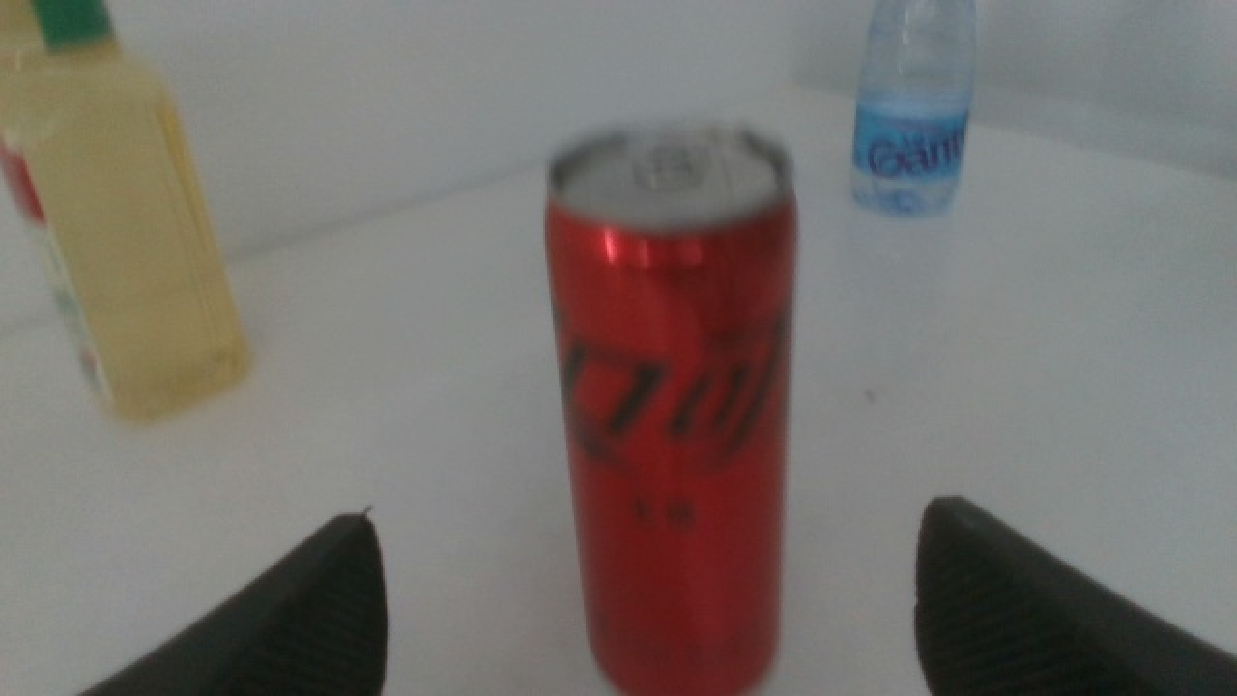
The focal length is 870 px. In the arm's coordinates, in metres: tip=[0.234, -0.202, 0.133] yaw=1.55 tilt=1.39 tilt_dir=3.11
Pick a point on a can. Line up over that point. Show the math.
Can: pixel (671, 406)
Where the gripper would land: below the image
Offset right in the image ≈ 0.008 m
Offset up in the image ≈ 0.067 m
Image right, in the arm's axes = (cos(yaw), sin(yaw)) = (cos(1.55), sin(1.55)) = (0.021, 1.000)
Image up, in the arm's axes = (-sin(yaw), cos(yaw)) = (-1.000, 0.021)
Move = offset right * image right + offset up * image up = 0.008 * (0.021, 1.000) + 0.067 * (-1.000, 0.021) = (-0.067, 0.009) m
Target = tip + move = (0.234, -0.202) + (-0.067, 0.009) = (0.167, -0.193) m
Distance to move = sqrt((-0.067)^2 + 0.009^2) = 0.068 m
Lined up to begin with (within 0.02 m)? 0.068 >= 0.02, so no
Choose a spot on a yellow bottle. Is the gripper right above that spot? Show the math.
Yellow bottle: pixel (126, 232)
Where the gripper would land: below the image
Offset right in the image ≈ -0.189 m
Offset up in the image ≈ 0.223 m
Image right, in the arm's axes = (cos(yaw), sin(yaw)) = (cos(1.55), sin(1.55)) = (0.021, 1.000)
Image up, in the arm's axes = (-sin(yaw), cos(yaw)) = (-1.000, 0.021)
Move = offset right * image right + offset up * image up = -0.189 * (0.021, 1.000) + 0.223 * (-1.000, 0.021) = (-0.227, -0.184) m
Target = tip + move = (0.234, -0.202) + (-0.227, -0.184) = (0.007, -0.386) m
Distance to move = sqrt((-0.227)^2 + (-0.184)^2) = 0.292 m
Lined up (within 0.02 m)? 0.292 >= 0.02, so no
